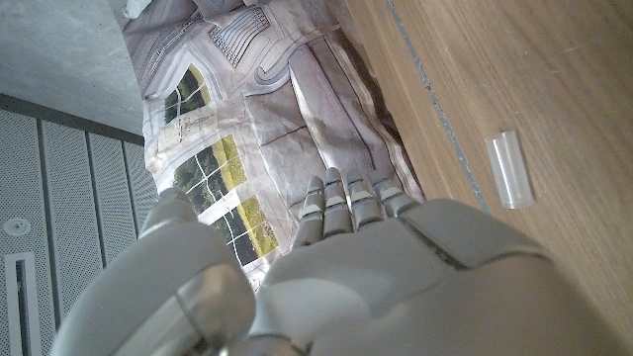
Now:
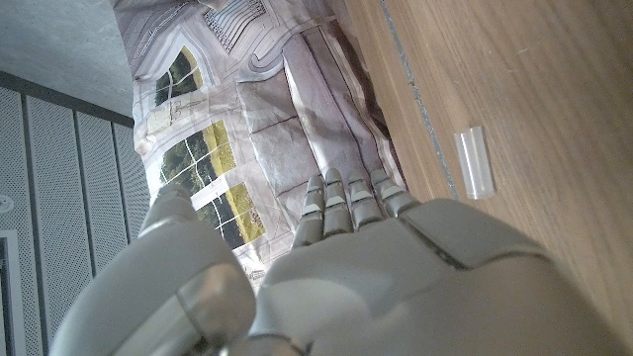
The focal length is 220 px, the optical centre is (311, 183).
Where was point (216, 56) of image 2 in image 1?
[222, 72]
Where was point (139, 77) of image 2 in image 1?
[149, 96]
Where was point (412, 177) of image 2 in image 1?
[430, 183]
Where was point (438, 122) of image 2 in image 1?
[461, 126]
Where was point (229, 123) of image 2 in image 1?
[239, 136]
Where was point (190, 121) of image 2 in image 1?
[199, 136]
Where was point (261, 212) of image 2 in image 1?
[274, 224]
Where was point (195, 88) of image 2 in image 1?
[203, 104]
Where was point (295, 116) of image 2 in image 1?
[303, 126]
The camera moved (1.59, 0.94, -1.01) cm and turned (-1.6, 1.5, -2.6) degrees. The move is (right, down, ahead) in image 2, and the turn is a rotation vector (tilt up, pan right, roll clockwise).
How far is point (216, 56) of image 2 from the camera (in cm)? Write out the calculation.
Same point in image 1: (222, 72)
Lens distortion: small, but non-square pixels can throw off triangulation
Depth by eye ≈ 74.2 cm
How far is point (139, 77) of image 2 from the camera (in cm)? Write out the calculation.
Same point in image 1: (149, 96)
Lens distortion: small, but non-square pixels can throw off triangulation
Depth by eye ≈ 83.1 cm
